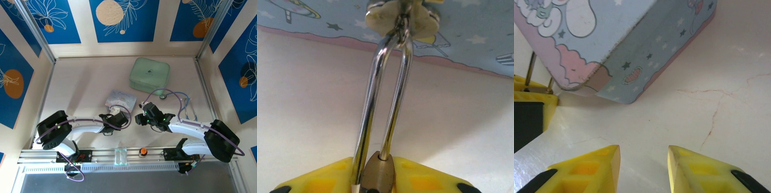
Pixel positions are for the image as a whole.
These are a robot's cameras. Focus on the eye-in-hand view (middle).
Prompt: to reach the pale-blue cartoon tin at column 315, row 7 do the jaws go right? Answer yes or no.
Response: No.

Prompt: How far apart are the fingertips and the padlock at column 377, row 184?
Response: 1.7 centimeters.

